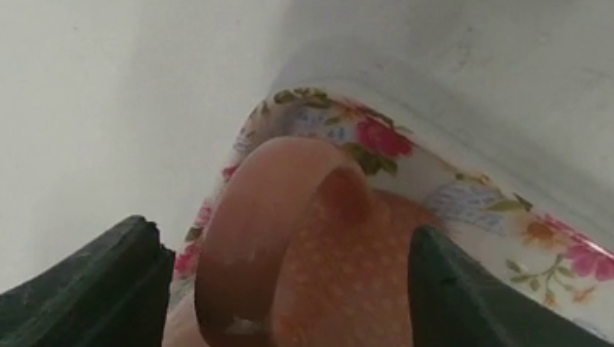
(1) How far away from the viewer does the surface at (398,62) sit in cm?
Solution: 18.5
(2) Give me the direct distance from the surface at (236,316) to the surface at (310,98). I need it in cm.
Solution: 8.3
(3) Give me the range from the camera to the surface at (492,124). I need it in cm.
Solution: 18.6
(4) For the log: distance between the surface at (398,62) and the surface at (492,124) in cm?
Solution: 2.8
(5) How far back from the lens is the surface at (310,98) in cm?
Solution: 19.6
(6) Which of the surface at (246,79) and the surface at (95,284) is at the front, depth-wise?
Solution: surface at (95,284)
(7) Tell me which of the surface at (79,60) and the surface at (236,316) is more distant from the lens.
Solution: surface at (79,60)
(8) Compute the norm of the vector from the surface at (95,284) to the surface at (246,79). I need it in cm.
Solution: 10.9
